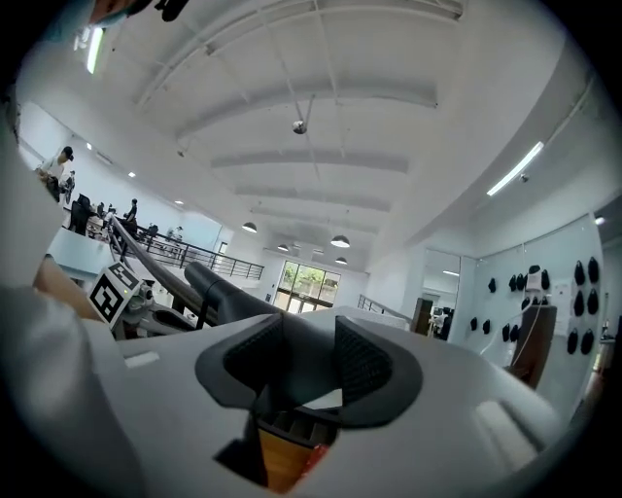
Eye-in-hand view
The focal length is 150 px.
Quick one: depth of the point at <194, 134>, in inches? 110.0 inches
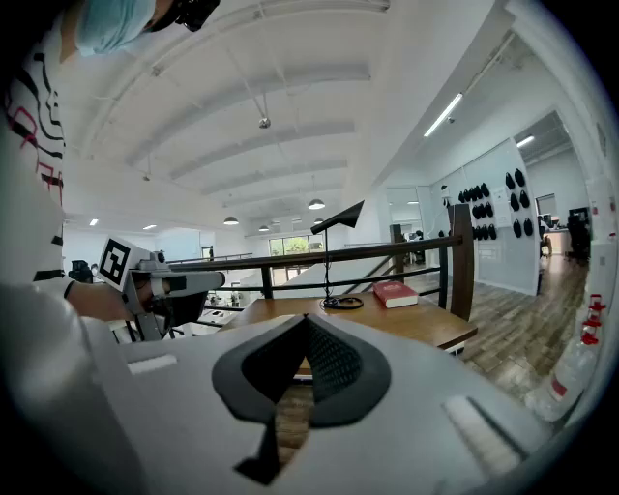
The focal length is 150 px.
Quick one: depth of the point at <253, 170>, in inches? 175.8 inches
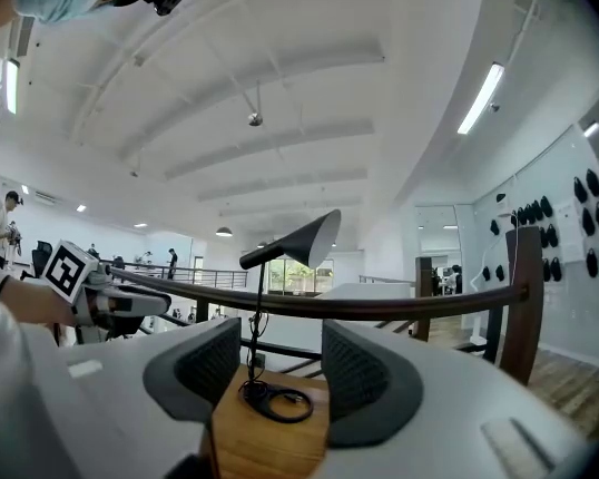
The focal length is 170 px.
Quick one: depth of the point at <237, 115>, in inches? 100.6 inches
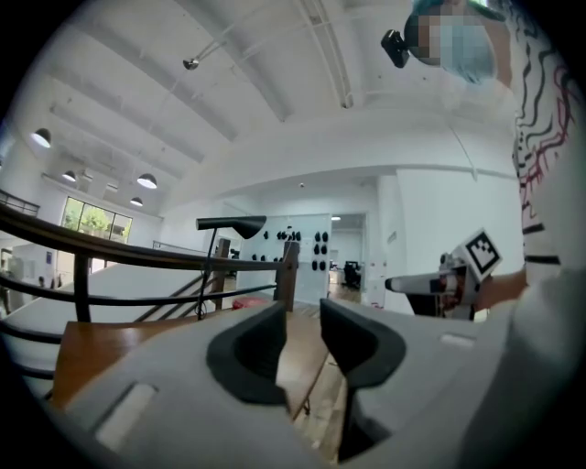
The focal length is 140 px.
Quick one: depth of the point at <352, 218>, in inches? 219.8 inches
